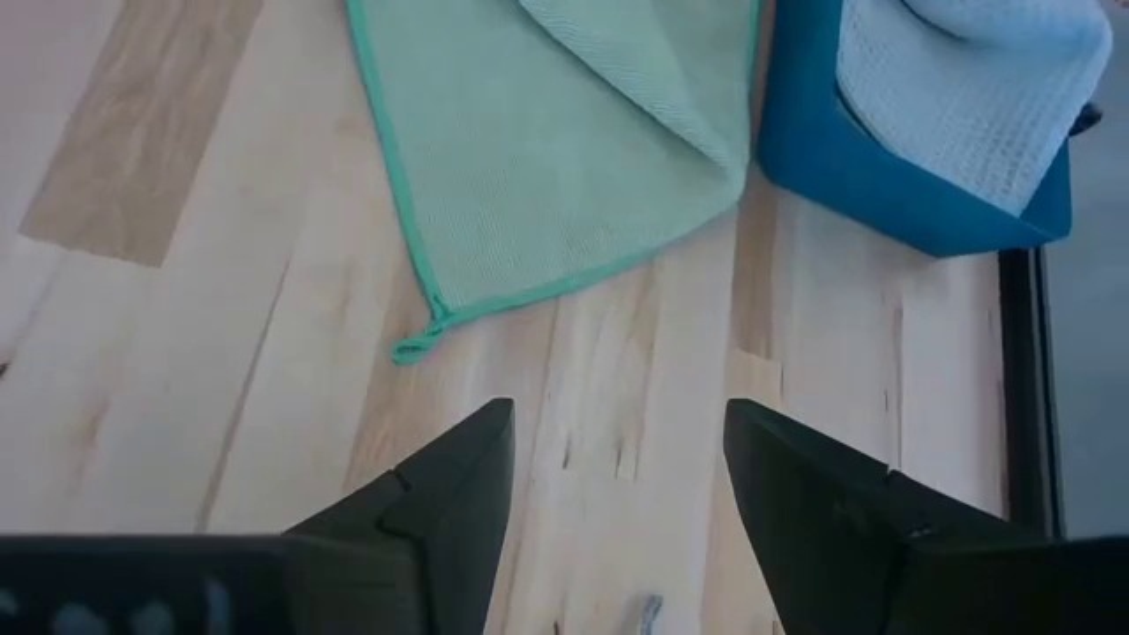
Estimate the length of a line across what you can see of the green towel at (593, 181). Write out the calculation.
Physical span ~ 18.3 cm
Opposite edges: (390, 181), (743, 181)
Apparent span = 743 - 390 = 353 px
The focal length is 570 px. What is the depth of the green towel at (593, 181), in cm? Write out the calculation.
Distance from the camera = focal length * physical span / apparent span = 570 * 18.3 / 353 = 29.5 cm
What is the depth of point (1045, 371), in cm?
37.9
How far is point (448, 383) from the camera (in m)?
0.253
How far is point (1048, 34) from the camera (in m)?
0.354
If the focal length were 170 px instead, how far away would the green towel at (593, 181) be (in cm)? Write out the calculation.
Distance from the camera = focal length * physical span / apparent span = 170 * 18.3 / 353 = 8.8 cm
